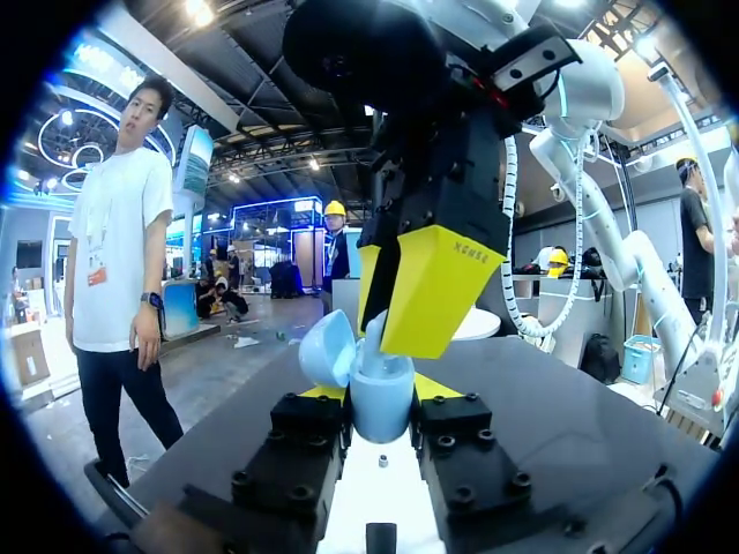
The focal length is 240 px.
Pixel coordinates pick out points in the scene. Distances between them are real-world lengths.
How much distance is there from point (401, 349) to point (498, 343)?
65.6 centimetres

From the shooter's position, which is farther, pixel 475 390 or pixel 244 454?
pixel 475 390

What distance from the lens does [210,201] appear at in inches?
210.52

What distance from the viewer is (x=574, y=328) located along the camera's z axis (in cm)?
153.3

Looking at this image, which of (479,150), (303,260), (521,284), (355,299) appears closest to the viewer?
(479,150)

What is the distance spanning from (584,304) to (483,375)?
5.718ft

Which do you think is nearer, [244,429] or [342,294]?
[244,429]

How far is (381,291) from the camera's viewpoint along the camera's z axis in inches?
3.45

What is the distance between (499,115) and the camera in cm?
6.5

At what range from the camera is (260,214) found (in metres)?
5.663

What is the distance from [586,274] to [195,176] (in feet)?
14.758

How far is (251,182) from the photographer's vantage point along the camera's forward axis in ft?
18.319

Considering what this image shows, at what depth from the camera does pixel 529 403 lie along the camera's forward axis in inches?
11.61

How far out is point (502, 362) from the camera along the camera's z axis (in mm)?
472

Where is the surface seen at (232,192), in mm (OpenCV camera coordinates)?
(-4088, -2500, 5486)

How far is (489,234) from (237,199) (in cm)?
716.8

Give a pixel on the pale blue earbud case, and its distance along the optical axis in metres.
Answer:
(381,413), 0.075 metres

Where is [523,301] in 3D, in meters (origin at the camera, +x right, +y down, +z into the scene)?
(1.549, 0.208, 2.309)
